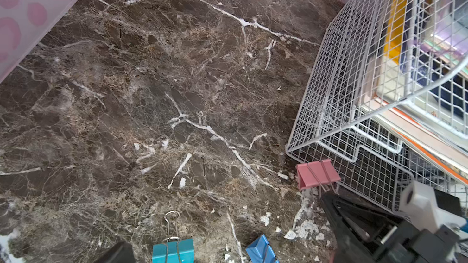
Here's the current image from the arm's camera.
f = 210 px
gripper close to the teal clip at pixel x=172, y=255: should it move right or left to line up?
left
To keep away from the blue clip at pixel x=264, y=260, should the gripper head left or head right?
left
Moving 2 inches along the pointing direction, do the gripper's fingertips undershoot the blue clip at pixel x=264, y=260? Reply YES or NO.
YES
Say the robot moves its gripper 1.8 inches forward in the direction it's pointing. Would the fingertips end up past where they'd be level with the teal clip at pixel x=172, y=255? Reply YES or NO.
NO
